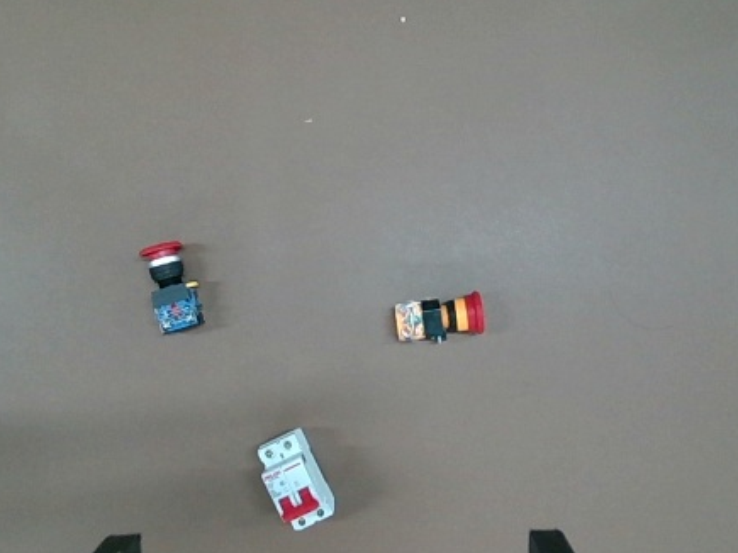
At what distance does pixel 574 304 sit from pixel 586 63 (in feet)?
0.73

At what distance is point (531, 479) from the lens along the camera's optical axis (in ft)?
1.93

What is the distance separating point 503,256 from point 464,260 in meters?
0.04

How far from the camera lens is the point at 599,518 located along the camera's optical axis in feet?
1.92

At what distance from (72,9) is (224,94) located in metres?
0.16

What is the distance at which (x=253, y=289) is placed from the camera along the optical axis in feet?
1.98

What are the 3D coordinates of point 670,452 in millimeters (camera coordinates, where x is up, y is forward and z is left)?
(-161, 588, -277)

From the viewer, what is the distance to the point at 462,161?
606 mm

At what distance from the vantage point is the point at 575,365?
594 mm

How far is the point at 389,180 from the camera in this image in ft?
1.99

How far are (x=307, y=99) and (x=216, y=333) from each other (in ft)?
0.76

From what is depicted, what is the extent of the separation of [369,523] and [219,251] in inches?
11.15

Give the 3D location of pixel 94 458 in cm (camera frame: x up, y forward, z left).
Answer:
(-16.8, 59.6, 25.2)

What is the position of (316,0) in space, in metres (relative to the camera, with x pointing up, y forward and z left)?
(0.254, 0.617, 0.048)

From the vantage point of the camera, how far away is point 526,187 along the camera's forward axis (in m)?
0.60

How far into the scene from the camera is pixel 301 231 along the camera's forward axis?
605mm

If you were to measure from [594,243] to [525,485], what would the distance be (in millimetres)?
231

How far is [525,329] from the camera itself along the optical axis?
59.7 cm
